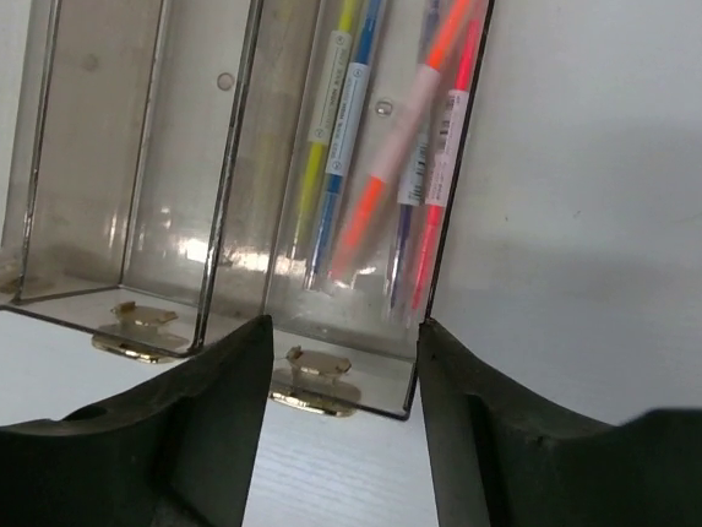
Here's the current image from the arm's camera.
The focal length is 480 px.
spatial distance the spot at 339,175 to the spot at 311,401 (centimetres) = 9.8
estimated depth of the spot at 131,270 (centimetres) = 24.7
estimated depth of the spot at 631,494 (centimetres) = 3.6
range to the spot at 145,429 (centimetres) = 6.6
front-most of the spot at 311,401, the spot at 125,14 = spot at 311,401
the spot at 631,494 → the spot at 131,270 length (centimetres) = 25.0
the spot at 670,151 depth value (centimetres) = 19.0
